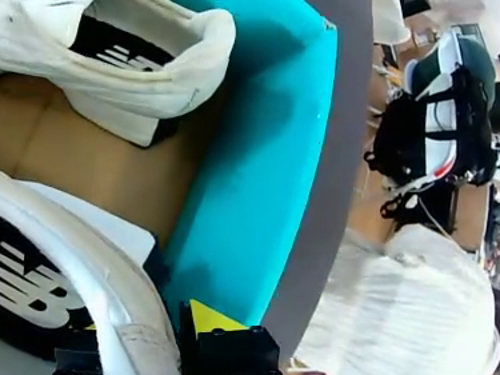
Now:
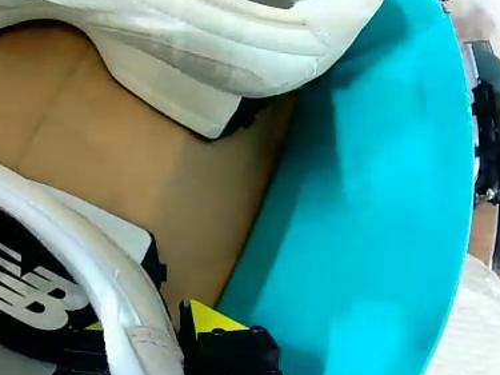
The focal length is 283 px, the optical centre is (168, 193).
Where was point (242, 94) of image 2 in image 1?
[157, 117]
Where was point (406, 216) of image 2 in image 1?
[260, 197]
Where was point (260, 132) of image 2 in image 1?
[185, 136]
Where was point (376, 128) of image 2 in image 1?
[260, 132]
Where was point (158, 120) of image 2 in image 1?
[107, 135]
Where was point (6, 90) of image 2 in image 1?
[3, 121]
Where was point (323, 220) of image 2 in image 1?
[219, 201]
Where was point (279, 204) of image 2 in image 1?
[199, 190]
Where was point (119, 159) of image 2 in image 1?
[81, 164]
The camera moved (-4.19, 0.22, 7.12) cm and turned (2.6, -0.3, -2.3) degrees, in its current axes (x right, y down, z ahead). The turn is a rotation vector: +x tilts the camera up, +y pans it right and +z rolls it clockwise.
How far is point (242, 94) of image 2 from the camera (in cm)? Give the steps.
Match in image 1: (157, 117)
Lens distortion: too large to triangulate
Depth ≈ 12.9 cm
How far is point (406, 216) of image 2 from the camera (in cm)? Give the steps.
Match in image 1: (260, 197)
Lens distortion: too large to triangulate
Depth ≈ 8.3 cm
